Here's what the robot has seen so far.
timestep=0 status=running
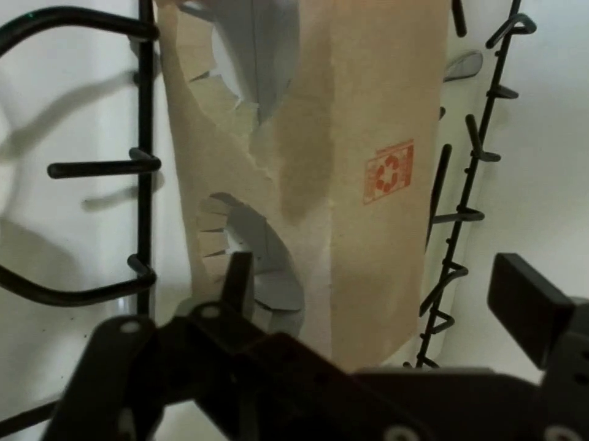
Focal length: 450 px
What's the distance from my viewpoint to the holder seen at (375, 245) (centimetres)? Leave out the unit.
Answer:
19.2
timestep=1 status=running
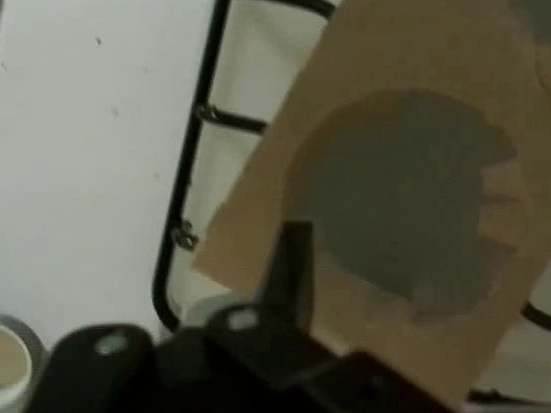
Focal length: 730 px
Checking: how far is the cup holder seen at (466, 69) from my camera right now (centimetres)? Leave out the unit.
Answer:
21.4
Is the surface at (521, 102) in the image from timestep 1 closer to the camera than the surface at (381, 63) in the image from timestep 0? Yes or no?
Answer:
no
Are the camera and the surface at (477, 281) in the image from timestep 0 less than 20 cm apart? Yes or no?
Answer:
no
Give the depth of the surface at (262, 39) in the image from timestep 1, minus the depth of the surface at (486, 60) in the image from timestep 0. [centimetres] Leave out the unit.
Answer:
-7.6
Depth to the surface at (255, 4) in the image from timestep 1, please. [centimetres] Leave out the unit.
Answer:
34.4
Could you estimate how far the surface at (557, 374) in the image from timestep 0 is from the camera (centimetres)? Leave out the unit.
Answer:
8.7
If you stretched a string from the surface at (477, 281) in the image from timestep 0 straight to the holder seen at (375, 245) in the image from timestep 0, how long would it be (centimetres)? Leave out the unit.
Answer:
38.0
